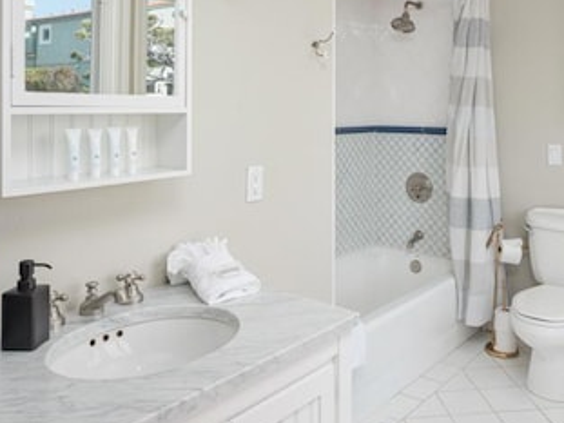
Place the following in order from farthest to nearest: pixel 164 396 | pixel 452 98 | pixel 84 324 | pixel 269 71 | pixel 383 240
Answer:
1. pixel 383 240
2. pixel 452 98
3. pixel 269 71
4. pixel 84 324
5. pixel 164 396

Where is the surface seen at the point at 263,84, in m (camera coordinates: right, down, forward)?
(-0.06, -0.45, 2.03)

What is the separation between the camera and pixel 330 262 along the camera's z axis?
2379mm

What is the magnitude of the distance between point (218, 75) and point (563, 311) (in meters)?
1.95

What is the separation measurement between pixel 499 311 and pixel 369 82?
5.30 feet

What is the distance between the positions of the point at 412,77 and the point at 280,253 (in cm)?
196

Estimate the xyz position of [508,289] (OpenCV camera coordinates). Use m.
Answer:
(1.38, 0.47, 3.50)

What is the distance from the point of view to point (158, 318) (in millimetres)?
1615

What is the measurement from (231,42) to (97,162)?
0.64 m

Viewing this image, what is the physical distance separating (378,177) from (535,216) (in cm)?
106

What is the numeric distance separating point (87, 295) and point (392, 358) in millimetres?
1675

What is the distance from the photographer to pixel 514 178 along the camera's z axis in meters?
3.39

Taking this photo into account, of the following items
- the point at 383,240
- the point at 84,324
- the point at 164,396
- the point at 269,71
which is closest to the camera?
the point at 164,396

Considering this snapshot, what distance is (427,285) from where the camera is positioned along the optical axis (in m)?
3.23

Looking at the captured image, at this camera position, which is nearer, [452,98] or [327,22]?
[327,22]

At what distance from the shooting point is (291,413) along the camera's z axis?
1412 mm

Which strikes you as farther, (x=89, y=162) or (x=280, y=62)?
(x=280, y=62)

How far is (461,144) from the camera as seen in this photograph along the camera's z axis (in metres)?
3.21

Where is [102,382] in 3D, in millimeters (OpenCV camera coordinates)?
(-344, 326, 1213)

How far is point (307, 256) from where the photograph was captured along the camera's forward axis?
2280mm

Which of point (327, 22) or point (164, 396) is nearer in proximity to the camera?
point (164, 396)

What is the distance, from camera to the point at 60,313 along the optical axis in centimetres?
150

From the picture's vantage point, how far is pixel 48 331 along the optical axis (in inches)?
55.2
